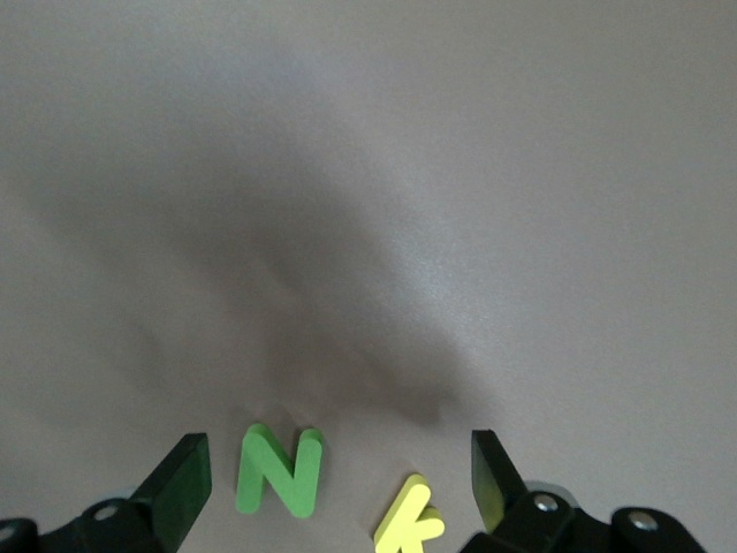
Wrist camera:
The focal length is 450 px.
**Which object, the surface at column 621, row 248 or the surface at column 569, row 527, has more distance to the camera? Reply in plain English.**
The surface at column 621, row 248 is further.

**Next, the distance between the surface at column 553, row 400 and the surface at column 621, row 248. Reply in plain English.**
About 6.7 cm.

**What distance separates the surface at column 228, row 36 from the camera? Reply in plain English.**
It's about 15.6 cm away.

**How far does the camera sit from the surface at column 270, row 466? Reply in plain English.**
Around 16.4 cm.

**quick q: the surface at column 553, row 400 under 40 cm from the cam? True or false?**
True.

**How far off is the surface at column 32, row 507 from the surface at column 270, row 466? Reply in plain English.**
Approximately 8.9 cm.

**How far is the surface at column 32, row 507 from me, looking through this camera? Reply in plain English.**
Estimated at 16.4 cm.

